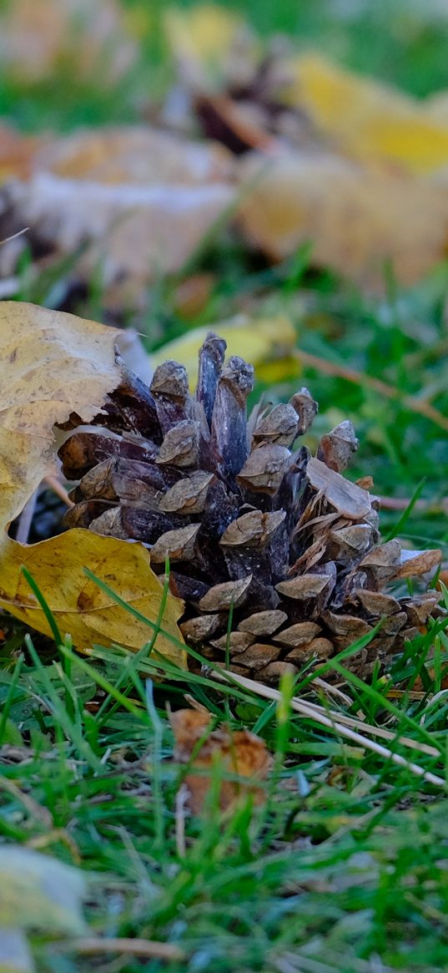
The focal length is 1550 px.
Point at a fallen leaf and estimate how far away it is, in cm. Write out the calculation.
Location: (133, 157)
Edge pixels: (36, 153), (230, 163)
Apparent size = sqrt((230 - 36)^2 + (163 - 153)^2) = 194 px
Actual size ≈ 6.5 cm
Depth = focal length * actual size / apparent size = 1550 * 6.5 / 194 = 51.9 cm
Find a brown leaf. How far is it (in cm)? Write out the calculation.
Location: (218, 759)
Edge pixels: (170, 717), (264, 798)
Apparent size = sqrt((264 - 170)^2 + (798 - 717)^2) = 124 px
Actual size ≈ 1.8 cm
Depth = focal length * actual size / apparent size = 1550 * 1.8 / 124 = 22.5 cm
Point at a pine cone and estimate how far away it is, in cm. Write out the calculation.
Location: (246, 518)
Edge pixels: (109, 401), (400, 649)
Apparent size = sqrt((400 - 109)^2 + (649 - 401)^2) = 382 px
Actual size ≈ 6.3 cm
Depth = focal length * actual size / apparent size = 1550 * 6.3 / 382 = 25.6 cm
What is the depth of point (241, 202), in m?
0.51
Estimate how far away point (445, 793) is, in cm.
23.5
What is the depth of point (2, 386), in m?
0.26
